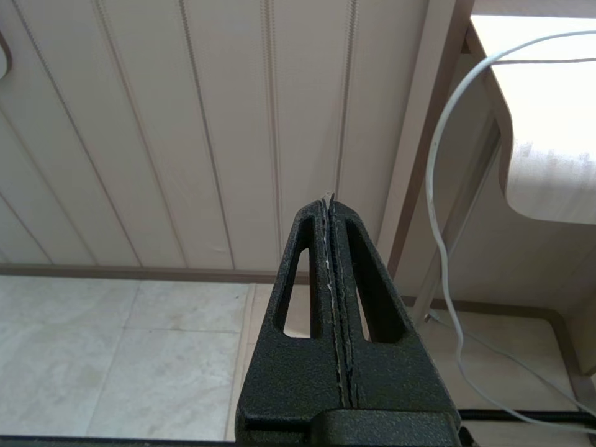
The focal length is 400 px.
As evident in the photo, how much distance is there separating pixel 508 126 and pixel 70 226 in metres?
0.902

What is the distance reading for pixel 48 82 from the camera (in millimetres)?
653

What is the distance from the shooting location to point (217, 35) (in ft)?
1.955

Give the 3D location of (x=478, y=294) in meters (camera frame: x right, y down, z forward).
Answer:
(0.433, 0.170, 0.973)

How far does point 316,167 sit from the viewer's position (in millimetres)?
769

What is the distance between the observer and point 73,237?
930 mm

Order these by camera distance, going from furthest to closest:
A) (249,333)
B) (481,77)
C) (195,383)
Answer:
1. (249,333)
2. (195,383)
3. (481,77)

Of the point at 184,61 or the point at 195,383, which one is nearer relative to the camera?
the point at 184,61

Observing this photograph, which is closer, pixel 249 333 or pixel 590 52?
pixel 590 52

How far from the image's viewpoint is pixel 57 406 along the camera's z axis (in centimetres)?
83.0

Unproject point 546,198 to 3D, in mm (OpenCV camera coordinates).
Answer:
(177, -18, 291)

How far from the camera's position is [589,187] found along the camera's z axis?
282 millimetres

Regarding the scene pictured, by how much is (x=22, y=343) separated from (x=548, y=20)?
44.34 inches

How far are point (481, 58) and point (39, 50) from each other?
62.5cm

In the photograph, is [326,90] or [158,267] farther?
[158,267]

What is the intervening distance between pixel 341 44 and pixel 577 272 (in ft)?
2.304

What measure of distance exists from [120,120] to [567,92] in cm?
64.9

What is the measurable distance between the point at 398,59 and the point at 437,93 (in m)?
0.193

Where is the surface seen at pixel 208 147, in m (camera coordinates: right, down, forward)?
(-0.162, -0.139, 0.743)

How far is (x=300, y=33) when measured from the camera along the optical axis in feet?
1.938

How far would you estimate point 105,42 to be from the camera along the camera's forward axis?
1.983 feet

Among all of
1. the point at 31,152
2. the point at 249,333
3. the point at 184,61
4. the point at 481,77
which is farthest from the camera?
the point at 249,333

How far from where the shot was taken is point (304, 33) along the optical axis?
59.1cm
